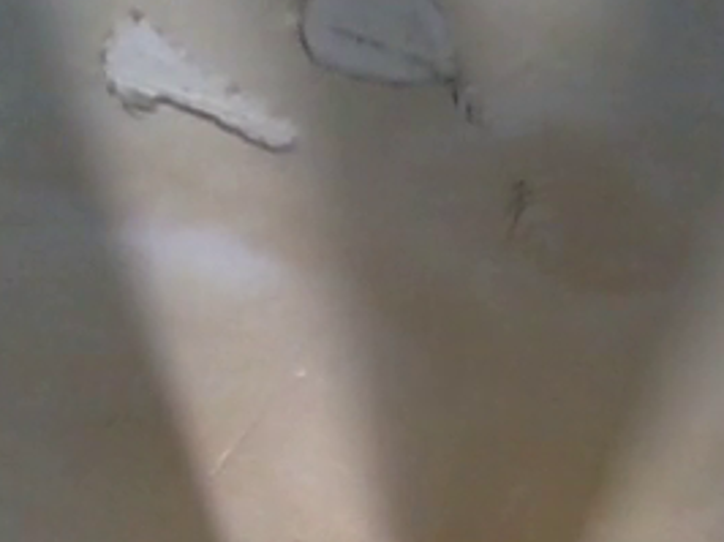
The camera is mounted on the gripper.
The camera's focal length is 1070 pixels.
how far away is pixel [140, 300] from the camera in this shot The camera is 0.063 metres from pixel [140, 300].
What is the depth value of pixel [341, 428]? I'd estimate 0.067 metres.
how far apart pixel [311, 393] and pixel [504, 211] Somewhere around 0.016 metres.
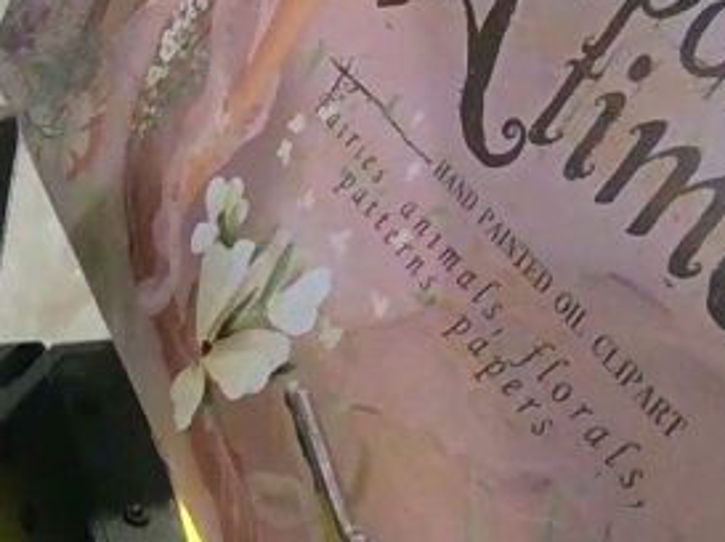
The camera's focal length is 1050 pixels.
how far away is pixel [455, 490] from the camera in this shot The camera is 0.107 metres from pixel [455, 490].
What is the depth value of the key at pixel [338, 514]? I'd estimate 0.119 metres.
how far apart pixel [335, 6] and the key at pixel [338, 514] Somewhere around 0.066 metres.
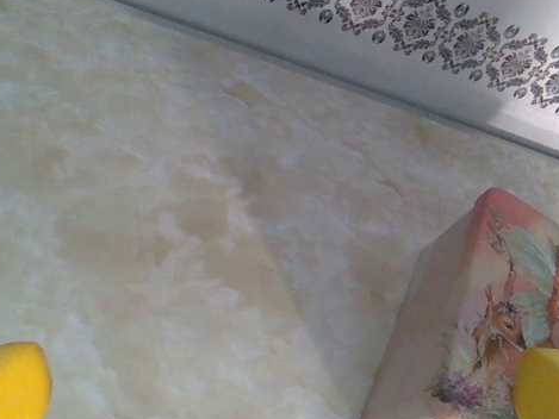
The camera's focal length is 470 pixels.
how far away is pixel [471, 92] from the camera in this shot The camera is 0.523 metres from pixel [471, 92].
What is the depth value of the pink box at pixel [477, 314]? I'd estimate 0.252 metres.
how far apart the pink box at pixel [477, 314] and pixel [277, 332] Somewhere around 0.120 metres.
